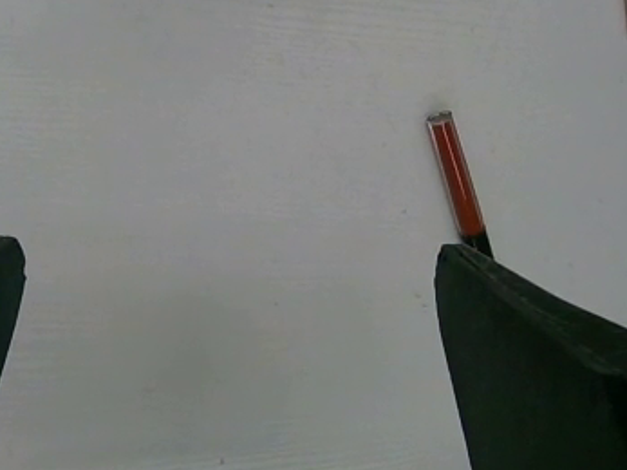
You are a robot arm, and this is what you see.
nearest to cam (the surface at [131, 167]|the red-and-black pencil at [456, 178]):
The surface at [131, 167]
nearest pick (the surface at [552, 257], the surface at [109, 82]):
The surface at [109, 82]
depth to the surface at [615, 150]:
16.2 inches
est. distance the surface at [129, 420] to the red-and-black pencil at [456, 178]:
7.9 inches
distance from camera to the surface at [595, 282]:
16.9 inches
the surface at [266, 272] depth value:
13.6 inches
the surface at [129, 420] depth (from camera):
13.3 inches
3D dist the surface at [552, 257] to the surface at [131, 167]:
9.5 inches
